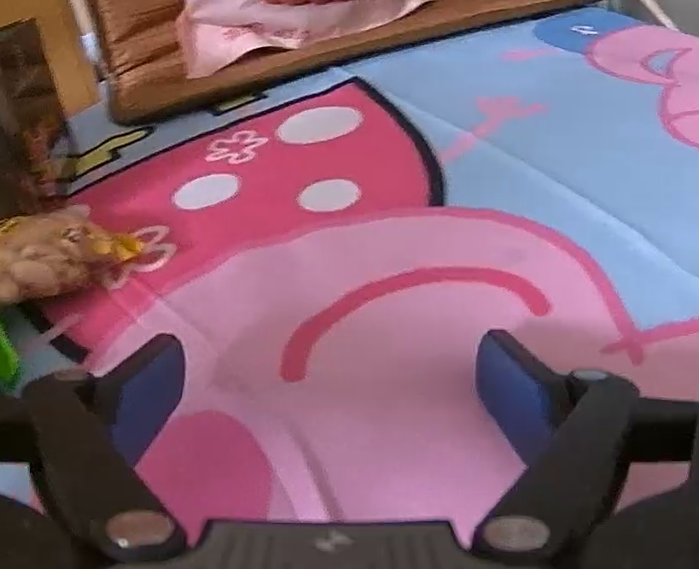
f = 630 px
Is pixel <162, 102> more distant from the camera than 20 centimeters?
yes

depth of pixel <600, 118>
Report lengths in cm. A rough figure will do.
around 25 centimeters

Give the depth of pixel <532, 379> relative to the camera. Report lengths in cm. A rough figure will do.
around 10 centimeters

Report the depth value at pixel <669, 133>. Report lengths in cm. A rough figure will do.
around 23 centimeters

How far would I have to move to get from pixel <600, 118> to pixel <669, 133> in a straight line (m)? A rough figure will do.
around 0.03 meters

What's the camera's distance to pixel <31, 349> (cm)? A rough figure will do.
around 19 centimeters

